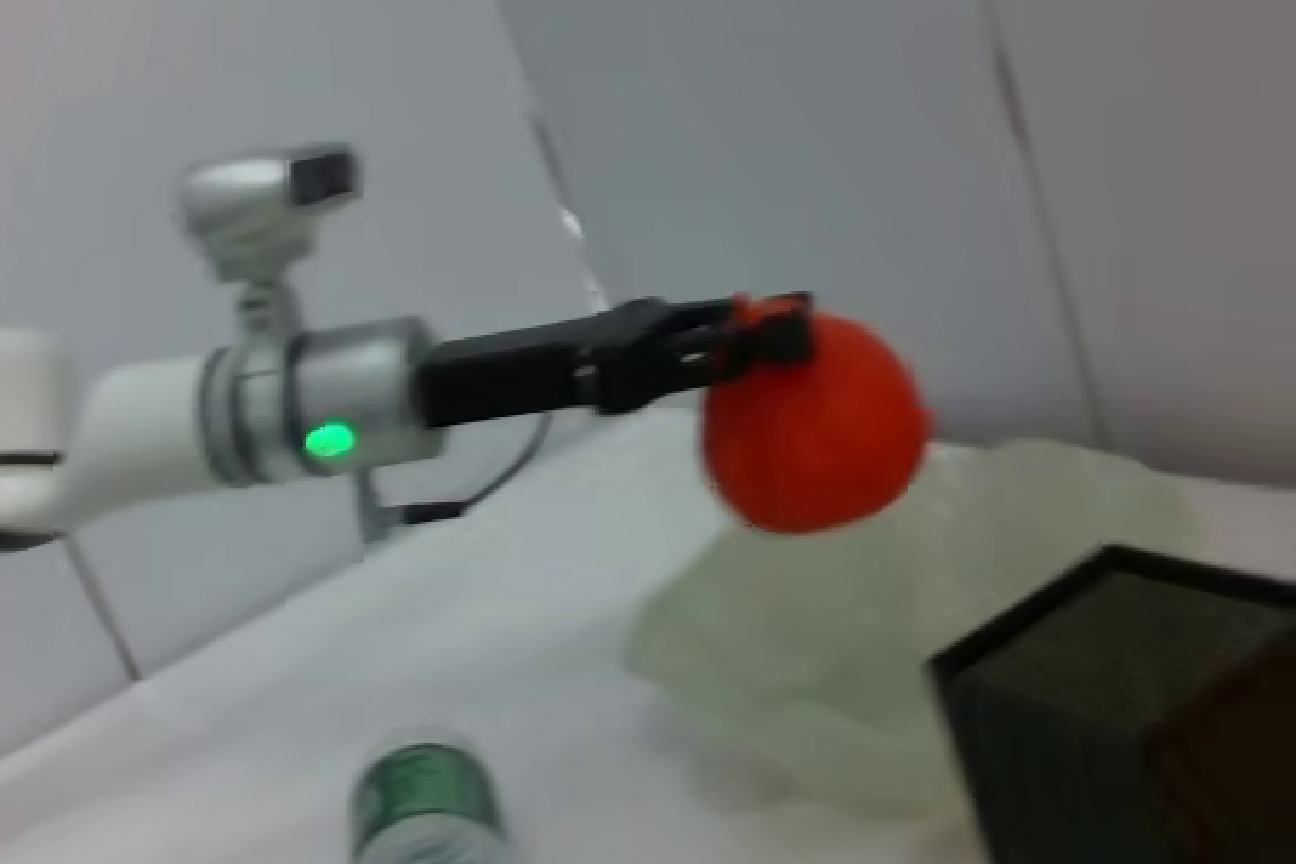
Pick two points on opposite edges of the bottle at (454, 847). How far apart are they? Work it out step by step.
Physical size ≈ 5.8 cm
Edges: (353, 847), (513, 847)
Size in pixels = 513 - 353 = 160 px
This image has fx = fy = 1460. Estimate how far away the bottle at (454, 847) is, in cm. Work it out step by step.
Depth = focal length * physical size / size in pixels = 1460 * 5.8 / 160 = 52.9 cm
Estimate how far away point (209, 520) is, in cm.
95.3
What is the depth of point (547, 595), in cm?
81.7
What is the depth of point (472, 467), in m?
1.042
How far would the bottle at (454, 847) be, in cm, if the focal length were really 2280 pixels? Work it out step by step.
Depth = focal length * physical size / size in pixels = 2280 * 5.8 / 160 = 82.7 cm
